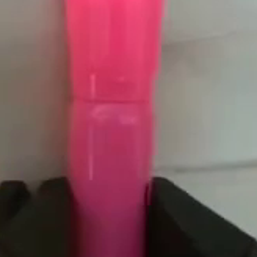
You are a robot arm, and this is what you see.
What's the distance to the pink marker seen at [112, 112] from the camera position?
About 0.090m.
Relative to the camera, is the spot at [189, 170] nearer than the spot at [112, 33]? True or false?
False.
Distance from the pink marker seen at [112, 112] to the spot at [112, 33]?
About 0.014m.
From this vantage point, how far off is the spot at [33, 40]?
About 0.093m.
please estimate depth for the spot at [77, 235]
About 0.093m.
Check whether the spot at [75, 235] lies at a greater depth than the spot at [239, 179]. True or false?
False.
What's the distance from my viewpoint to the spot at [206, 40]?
About 0.104m.
